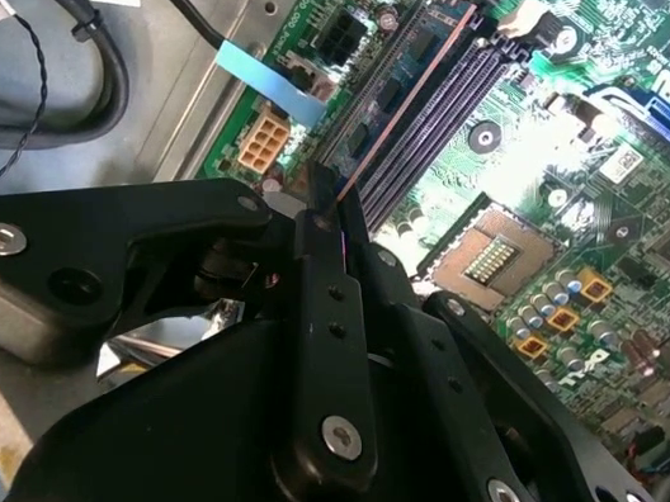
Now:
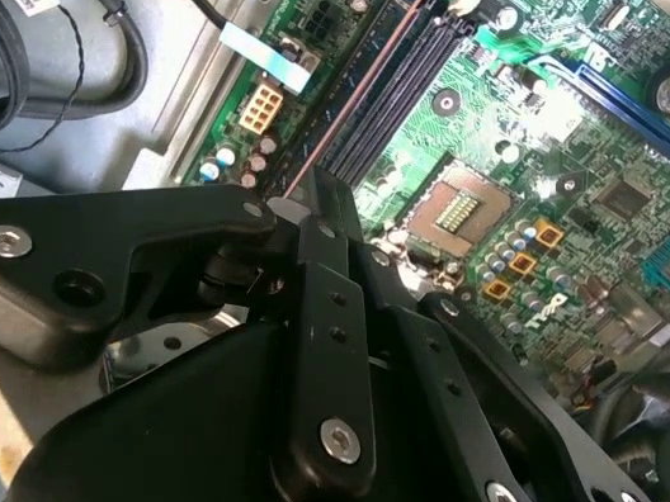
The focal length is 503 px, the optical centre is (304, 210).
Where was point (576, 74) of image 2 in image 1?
[646, 108]
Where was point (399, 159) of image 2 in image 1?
[425, 201]
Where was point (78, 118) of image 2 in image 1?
[45, 147]
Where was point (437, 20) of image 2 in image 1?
[480, 42]
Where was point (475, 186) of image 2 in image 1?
[512, 233]
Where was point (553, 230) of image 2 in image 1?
[601, 283]
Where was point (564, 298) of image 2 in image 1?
[605, 354]
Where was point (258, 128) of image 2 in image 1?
[259, 166]
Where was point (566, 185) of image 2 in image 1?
[618, 232]
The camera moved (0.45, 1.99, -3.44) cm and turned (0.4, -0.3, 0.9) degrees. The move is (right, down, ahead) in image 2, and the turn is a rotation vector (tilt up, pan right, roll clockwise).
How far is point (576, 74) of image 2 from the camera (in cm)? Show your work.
Match in image 1: (646, 108)
Lens distortion: small
Without the rotation = (646, 108) rotated by (-0.4, 0.3, -0.9) degrees = (648, 106)
Disparity in x = 648 - 576 = 72 px
Pixels from centre = 648 - 304 = 344 px
Depth = (focal length · move right - pixels from centre · move ahead) / disparity = (503 · 0.45 - 344 · (-3.44)) / 72 = (226.35 - (-1183.36)) / 72 = 1409.71 / 72 = 19.6 cm
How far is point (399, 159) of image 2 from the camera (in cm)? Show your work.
Match in image 1: (425, 201)
Lens distortion: small
Without the rotation = (425, 201) rotated by (-0.4, 0.3, -0.9) degrees = (428, 203)
Disparity in y = 203 - 159 = 44 px
Pixels from centre = 203 - 210 = -7 px
Depth = (focal length · move down - pixels from centre · move ahead) / disparity = (503 · 1.99 - (-7) · (-3.44)) / 44 = (1000.97 - 24.08) / 44 = 976.89 / 44 = 22.2 cm
